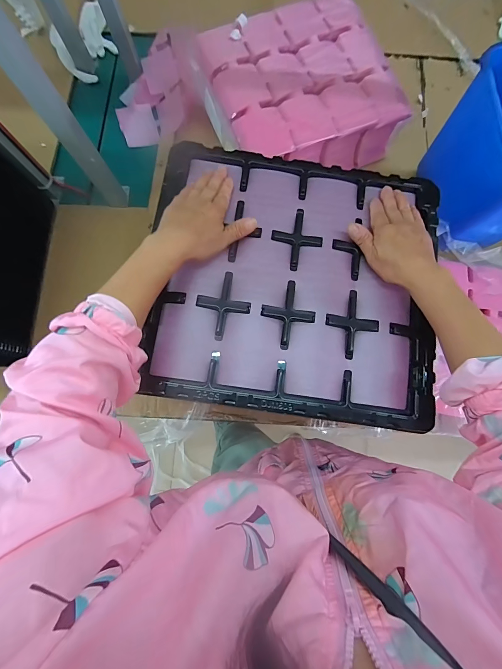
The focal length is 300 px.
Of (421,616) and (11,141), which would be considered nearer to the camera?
(421,616)

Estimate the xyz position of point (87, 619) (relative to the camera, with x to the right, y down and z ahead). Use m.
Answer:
(-0.074, 0.129, 0.139)

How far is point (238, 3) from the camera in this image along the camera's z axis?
752 millimetres

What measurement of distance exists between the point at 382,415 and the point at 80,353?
0.321 metres

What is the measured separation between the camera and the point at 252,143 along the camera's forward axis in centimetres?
51.6

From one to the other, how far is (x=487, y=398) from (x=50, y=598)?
0.359 meters

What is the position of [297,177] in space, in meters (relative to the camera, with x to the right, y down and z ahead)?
(0.064, -0.218, 0.412)

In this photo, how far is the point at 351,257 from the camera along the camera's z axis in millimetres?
392

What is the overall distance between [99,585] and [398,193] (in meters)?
0.487

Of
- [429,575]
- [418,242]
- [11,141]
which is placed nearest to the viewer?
[429,575]

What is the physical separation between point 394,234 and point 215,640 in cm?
38.8

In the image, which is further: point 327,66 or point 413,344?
point 327,66

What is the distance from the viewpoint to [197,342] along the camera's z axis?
0.367 meters

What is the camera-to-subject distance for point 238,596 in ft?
0.564

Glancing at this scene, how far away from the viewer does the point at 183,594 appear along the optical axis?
162 mm

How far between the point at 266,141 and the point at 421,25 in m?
0.608

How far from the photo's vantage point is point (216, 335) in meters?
0.369

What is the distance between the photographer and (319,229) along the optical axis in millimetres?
398

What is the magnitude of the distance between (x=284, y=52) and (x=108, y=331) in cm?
61.5

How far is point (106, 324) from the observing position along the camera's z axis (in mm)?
273

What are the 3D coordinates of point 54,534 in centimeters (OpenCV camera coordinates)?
(-10.9, 11.1, 17.1)

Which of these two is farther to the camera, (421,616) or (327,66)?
(327,66)

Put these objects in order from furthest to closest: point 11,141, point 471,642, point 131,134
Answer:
1. point 131,134
2. point 11,141
3. point 471,642
